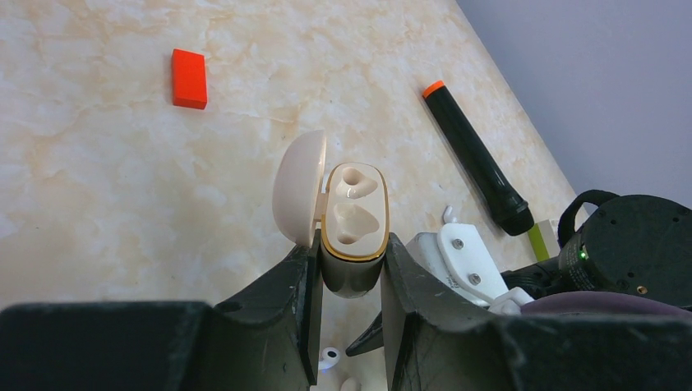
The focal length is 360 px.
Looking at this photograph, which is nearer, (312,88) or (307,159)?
(307,159)

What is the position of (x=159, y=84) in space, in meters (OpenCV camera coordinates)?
(-0.159, -0.095, 0.302)

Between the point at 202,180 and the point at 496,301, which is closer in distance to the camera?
the point at 496,301

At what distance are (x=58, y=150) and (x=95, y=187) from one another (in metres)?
0.034

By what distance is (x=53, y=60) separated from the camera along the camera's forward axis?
264mm

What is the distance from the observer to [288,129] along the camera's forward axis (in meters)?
0.361

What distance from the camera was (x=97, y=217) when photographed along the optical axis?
244mm

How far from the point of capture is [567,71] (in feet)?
2.253

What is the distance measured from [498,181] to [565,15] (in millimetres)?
413

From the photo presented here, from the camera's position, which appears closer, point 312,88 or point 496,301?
point 496,301

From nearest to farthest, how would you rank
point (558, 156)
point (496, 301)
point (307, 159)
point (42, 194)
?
point (307, 159), point (496, 301), point (42, 194), point (558, 156)

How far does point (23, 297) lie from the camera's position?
0.687ft

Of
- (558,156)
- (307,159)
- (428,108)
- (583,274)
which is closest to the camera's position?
(307,159)

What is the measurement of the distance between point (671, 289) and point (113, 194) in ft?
1.099

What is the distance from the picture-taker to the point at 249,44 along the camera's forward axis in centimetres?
37.4

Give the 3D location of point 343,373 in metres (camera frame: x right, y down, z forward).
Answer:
(-0.003, 0.152, 0.302)

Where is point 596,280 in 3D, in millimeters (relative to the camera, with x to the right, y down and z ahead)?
(129, 44, 180)

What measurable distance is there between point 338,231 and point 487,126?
55.7 centimetres

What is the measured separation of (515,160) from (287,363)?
0.632m

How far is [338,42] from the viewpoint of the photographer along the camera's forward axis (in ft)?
1.498

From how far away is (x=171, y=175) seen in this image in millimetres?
281

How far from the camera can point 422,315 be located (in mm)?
66

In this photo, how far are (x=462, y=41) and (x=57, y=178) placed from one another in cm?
65.8
